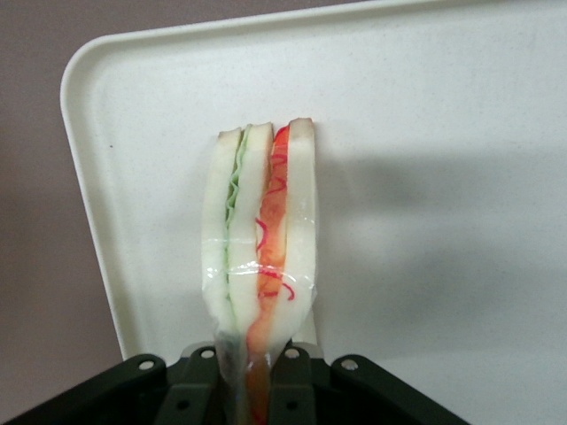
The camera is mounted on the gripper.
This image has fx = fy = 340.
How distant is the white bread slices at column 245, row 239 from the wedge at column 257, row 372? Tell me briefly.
47 mm
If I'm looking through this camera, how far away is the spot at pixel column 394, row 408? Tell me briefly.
90 mm, roughly.
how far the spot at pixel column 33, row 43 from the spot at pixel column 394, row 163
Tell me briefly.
Around 202 mm.
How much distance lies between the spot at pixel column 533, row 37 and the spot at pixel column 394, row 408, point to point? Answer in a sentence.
It comes to 172 mm.
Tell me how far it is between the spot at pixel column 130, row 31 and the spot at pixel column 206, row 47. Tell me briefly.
~42 mm
